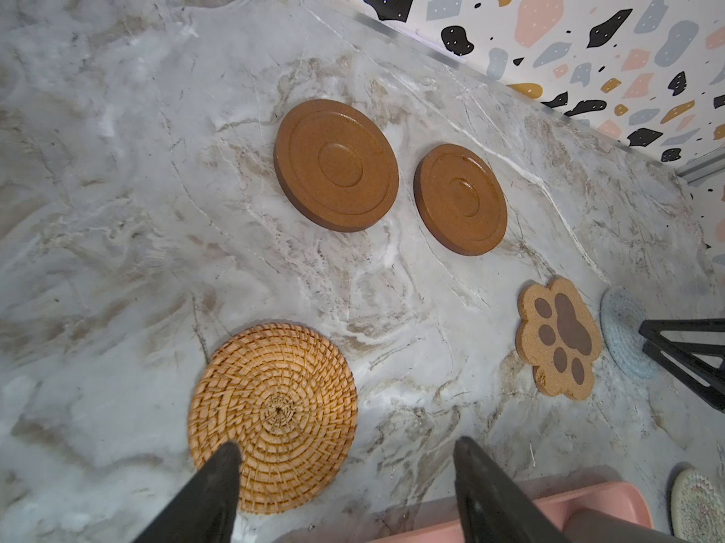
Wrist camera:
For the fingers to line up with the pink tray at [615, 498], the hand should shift 25.8 cm right.
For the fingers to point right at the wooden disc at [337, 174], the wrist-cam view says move up.
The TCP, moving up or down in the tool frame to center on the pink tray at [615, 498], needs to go 21.6 cm down.
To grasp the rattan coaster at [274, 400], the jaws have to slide left.
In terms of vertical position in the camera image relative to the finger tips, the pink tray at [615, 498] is further down.
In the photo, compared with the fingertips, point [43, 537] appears lower.
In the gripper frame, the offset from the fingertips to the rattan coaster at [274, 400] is 4.6 cm left, 6.3 cm down and 7.9 cm forward.
